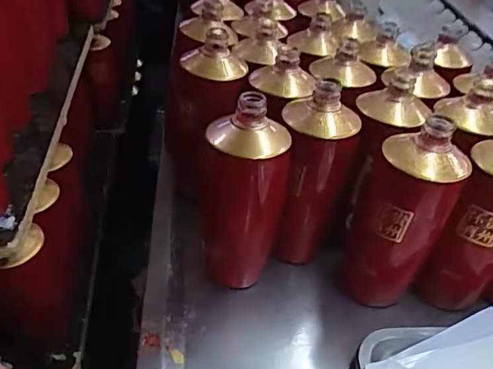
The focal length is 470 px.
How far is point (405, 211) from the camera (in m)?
0.427
